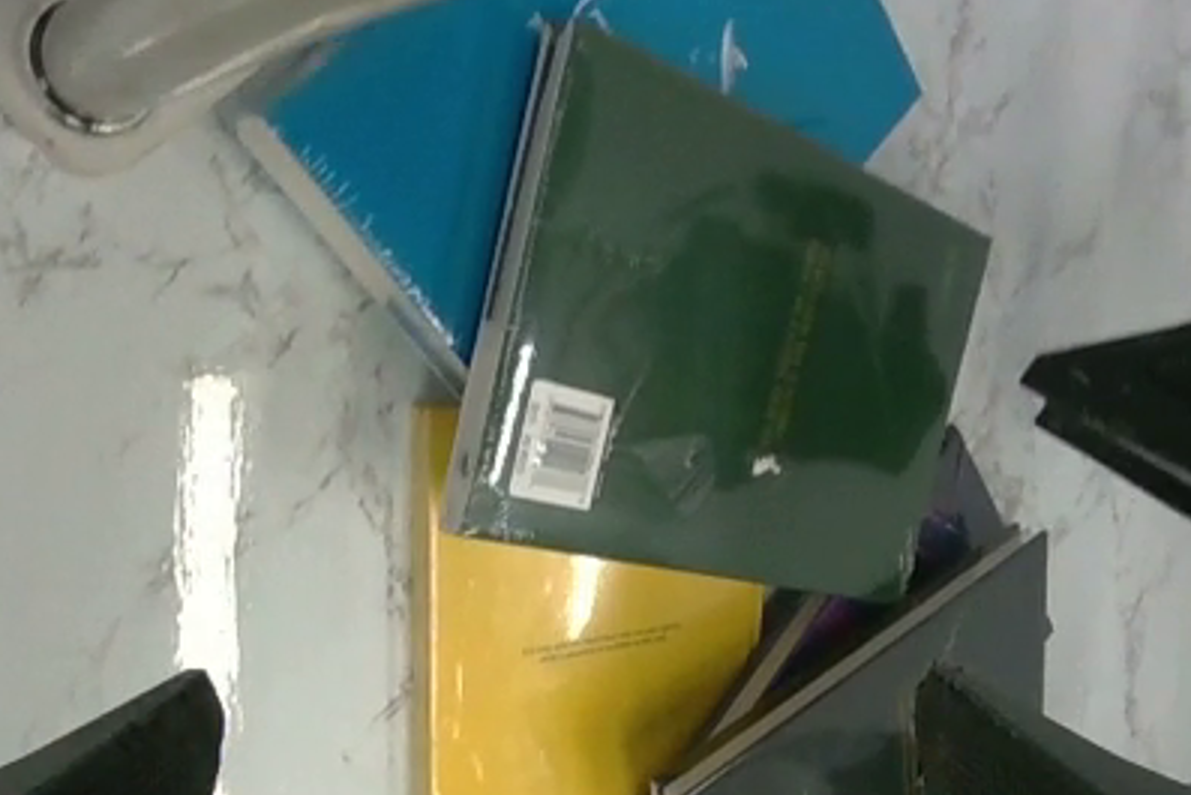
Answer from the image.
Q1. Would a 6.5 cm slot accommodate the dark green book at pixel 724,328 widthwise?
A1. No

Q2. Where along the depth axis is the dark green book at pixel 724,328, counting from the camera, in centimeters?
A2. 38.4

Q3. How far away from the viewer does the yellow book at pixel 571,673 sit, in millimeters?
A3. 424

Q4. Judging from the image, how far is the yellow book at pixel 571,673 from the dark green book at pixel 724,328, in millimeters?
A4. 133

